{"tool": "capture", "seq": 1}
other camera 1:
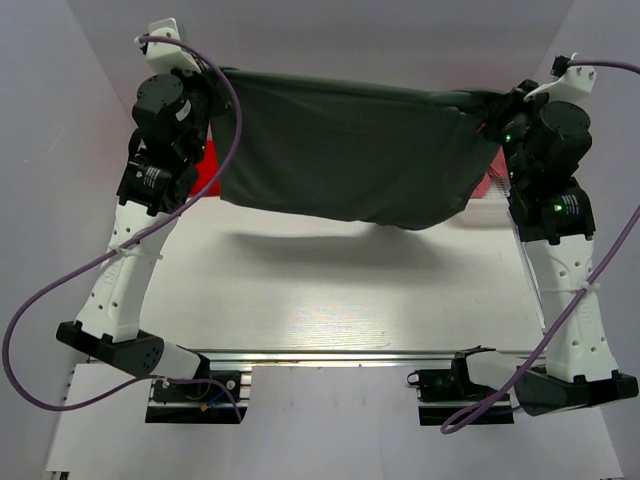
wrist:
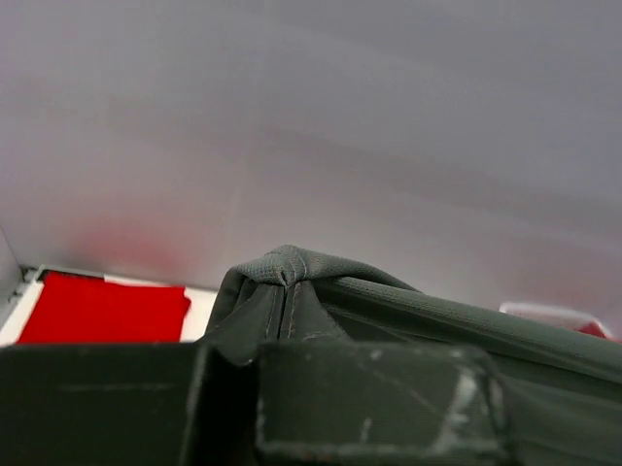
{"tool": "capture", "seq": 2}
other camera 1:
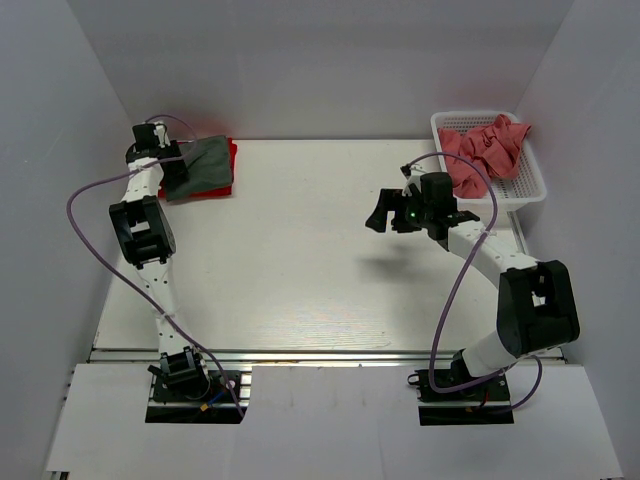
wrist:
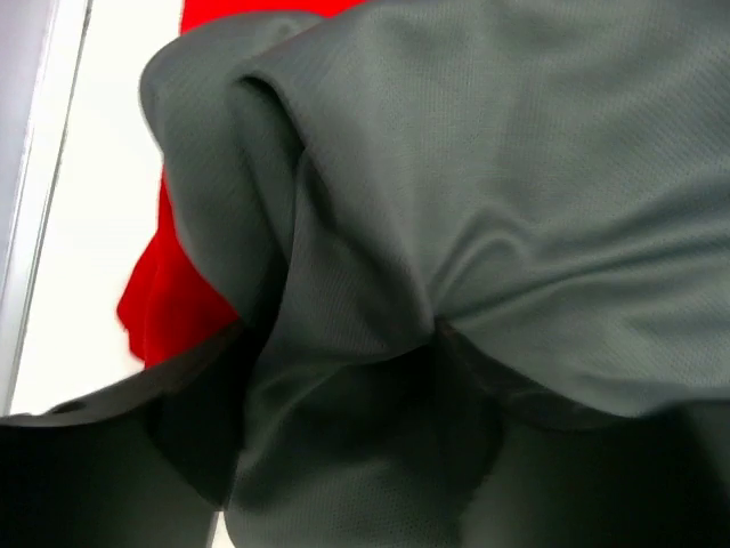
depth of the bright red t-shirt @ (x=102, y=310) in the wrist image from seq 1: 0.637m.
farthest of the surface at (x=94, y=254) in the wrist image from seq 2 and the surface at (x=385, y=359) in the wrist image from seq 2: The surface at (x=94, y=254) in the wrist image from seq 2.
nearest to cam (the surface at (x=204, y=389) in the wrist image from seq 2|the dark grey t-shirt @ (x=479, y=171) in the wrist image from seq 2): The surface at (x=204, y=389) in the wrist image from seq 2.
